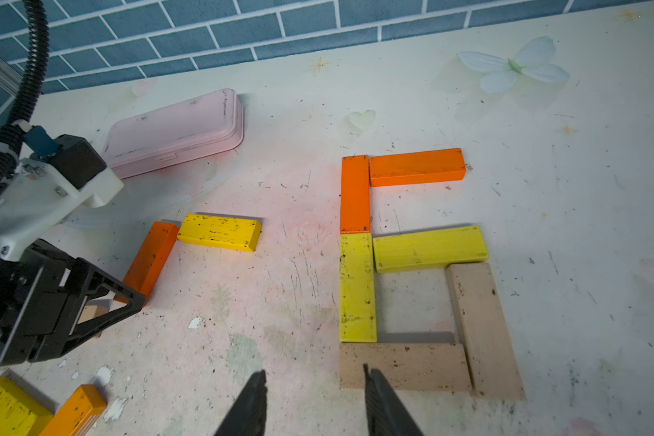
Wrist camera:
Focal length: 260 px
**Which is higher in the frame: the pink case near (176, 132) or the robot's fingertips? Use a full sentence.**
The pink case near (176, 132) is higher in the frame.

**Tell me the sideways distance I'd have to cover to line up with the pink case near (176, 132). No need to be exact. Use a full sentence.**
Relative to the jaws, the side-to-side position of the pink case is 0.18 metres to the left.

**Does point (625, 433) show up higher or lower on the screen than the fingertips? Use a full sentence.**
Point (625, 433) is lower in the picture.

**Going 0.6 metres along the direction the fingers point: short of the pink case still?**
No

